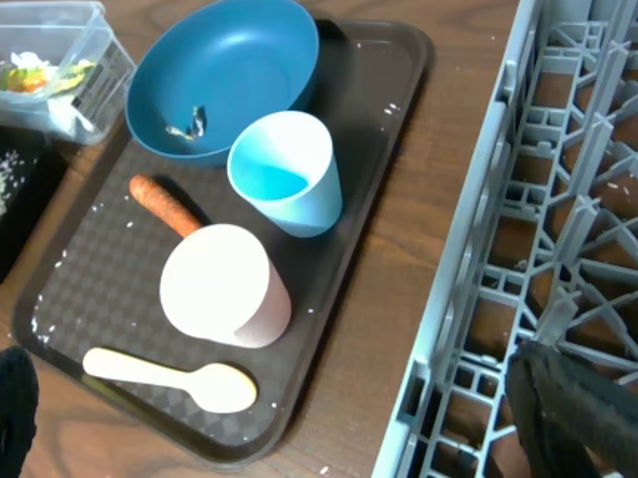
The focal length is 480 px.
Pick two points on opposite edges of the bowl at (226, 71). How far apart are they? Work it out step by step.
Physical size ~ 20.1 cm
Edges: (136, 139), (310, 16)
Apparent size = sqrt((310 - 136)**2 + (139 - 16)**2) = 213 px
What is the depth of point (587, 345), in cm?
28.4
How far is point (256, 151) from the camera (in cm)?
36.2
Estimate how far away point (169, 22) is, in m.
0.605
